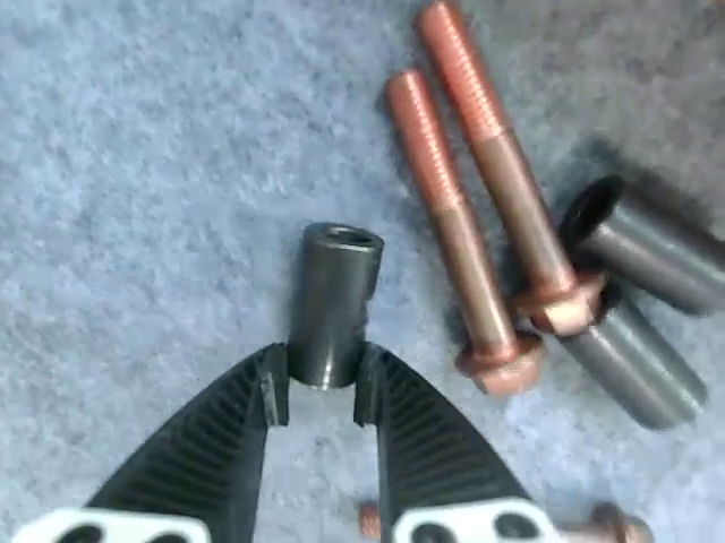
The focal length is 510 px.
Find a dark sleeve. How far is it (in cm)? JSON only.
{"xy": [334, 289], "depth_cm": 10.8}
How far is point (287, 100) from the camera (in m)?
0.113
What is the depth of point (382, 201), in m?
0.118
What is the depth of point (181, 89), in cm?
11.3
